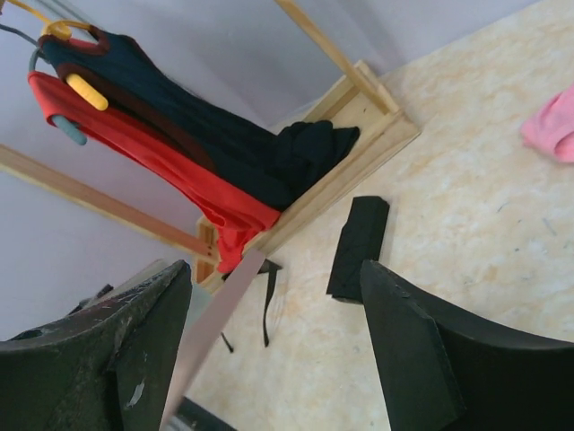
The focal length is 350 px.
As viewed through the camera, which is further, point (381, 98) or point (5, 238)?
point (5, 238)

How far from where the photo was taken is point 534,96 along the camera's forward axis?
0.449 metres

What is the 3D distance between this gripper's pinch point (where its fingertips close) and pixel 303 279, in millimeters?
474

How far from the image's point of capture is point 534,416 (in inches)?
2.13

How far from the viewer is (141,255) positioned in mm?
837

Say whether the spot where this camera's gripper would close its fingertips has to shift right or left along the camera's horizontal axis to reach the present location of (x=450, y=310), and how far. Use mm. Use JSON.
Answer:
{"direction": "right", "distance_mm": 47}

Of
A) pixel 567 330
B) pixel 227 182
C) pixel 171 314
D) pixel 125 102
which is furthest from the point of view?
pixel 227 182

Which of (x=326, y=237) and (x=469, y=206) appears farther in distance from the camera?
(x=326, y=237)

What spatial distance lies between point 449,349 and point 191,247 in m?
0.801

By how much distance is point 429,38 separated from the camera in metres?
0.621

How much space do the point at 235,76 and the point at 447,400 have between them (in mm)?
875

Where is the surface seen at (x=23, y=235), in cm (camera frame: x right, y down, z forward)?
(-52.0, 3.4, 68.7)

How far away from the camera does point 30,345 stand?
0.205ft

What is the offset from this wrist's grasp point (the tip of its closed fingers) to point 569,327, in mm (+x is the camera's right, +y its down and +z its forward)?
(267, 81, 174)

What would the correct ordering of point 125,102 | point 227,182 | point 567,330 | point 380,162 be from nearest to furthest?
point 567,330 < point 125,102 < point 227,182 < point 380,162

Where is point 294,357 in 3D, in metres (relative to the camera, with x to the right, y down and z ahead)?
(0.012, 0.218, 0.549)

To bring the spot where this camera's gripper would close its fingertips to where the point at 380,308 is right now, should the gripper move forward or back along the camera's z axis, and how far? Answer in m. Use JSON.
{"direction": "back", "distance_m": 0.027}

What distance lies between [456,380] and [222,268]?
26.73 inches

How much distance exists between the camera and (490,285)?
0.389 m

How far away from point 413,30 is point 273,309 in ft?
1.827

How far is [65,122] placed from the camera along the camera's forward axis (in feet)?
1.350

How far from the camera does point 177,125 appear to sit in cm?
49.1

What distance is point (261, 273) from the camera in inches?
27.98

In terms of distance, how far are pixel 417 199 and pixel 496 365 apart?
0.485 metres

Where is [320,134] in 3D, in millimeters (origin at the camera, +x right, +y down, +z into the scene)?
(66, -164, 687)

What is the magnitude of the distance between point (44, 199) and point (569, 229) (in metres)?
0.869

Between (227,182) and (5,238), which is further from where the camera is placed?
(5,238)
